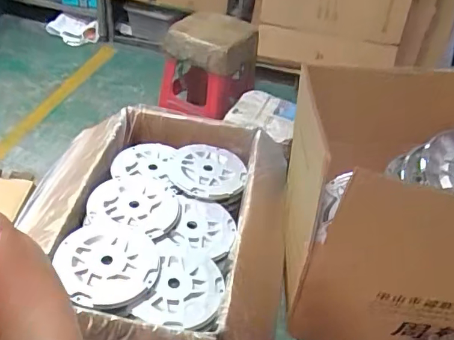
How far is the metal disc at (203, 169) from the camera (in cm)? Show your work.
Edge pixels: (168, 172), (247, 172)
Actual size ≈ 13.6 cm
Size in the image = 247 - 168 = 79 px
Focal length ≈ 470 px
Depth = focal length * actual size / size in the image = 470 * 13.6 / 79 = 80.9 cm
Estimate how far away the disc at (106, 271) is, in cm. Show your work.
Edge pixels: (51, 263), (160, 263)
Actual size ≈ 14.8 cm
Size in the image = 160 - 51 = 109 px
Depth = focal length * actual size / size in the image = 470 * 14.8 / 109 = 63.8 cm
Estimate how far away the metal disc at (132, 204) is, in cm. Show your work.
Edge pixels: (90, 195), (180, 215)
Actual size ≈ 14.5 cm
Size in the image = sqrt((180 - 90)^2 + (215 - 195)^2) = 92 px
Depth = focal length * actual size / size in the image = 470 * 14.5 / 92 = 74.1 cm
